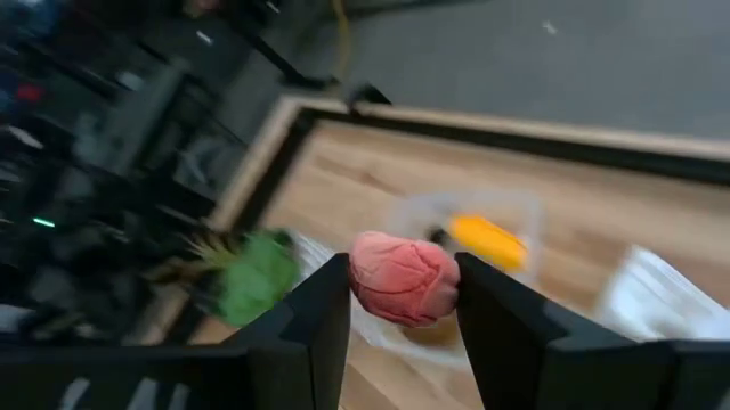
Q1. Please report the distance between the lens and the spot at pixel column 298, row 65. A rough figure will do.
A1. 2.99 m

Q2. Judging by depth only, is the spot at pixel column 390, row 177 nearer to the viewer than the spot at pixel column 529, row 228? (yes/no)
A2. no

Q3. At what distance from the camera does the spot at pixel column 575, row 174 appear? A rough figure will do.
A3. 0.39 m

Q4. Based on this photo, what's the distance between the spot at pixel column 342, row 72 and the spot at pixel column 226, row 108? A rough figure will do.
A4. 1.53 m

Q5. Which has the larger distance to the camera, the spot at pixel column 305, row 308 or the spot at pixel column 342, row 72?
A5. the spot at pixel column 342, row 72

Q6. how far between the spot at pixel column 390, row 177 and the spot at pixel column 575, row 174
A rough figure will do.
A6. 0.25 m

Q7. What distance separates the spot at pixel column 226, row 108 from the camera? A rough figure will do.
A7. 3.49 m

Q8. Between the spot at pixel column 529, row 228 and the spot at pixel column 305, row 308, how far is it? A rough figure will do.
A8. 0.37 m

